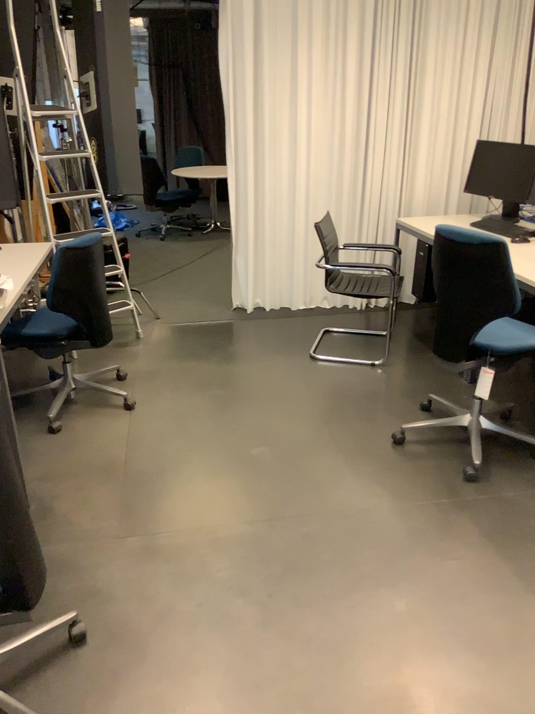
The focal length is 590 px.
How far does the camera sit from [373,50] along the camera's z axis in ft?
13.2

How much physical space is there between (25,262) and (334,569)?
2.31 meters

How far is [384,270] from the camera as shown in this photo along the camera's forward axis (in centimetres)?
397

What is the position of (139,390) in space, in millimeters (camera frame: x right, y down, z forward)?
(-717, 233, 3332)

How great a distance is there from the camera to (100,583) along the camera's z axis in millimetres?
1991

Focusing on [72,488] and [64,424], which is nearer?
[72,488]

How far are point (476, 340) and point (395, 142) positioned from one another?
2.31m

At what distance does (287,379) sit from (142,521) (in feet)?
4.68

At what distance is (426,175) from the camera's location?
4.39 m

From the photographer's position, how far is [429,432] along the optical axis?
286 cm

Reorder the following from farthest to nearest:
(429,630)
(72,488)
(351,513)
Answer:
(72,488) → (351,513) → (429,630)

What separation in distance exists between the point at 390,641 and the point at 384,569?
307 millimetres

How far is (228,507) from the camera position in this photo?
7.79 feet

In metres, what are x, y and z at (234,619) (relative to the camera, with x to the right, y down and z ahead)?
(-0.10, 0.84, 1.84)

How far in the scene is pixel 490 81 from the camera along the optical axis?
4.20 m

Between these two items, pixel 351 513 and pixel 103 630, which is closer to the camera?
pixel 103 630

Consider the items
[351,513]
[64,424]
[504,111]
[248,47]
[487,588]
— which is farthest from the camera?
[504,111]

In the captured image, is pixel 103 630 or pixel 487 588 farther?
pixel 487 588

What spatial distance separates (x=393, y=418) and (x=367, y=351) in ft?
2.93

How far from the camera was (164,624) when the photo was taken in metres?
1.82

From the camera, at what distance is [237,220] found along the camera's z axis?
4387 mm

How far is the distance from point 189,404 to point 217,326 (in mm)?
1215

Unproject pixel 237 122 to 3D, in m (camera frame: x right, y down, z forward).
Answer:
(-0.20, -1.57, 4.09)
